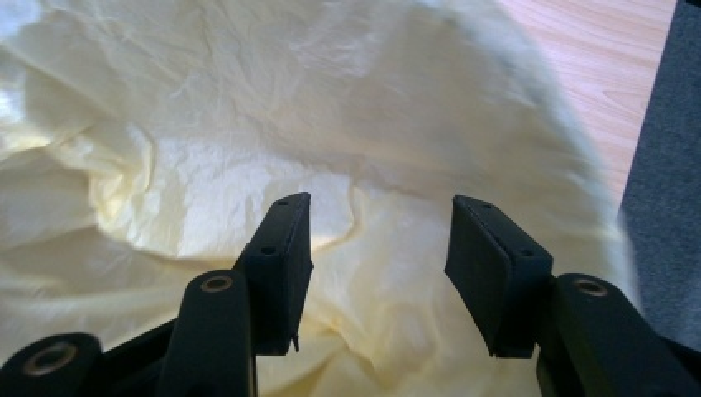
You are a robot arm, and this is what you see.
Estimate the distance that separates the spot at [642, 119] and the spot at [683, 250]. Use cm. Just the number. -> 101.2
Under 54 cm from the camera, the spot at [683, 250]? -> Nope.
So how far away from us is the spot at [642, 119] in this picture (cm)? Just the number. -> 34.9
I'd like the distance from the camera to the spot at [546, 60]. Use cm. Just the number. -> 34.6
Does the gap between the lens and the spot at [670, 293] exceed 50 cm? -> Yep.
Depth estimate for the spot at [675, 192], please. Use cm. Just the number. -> 104.0
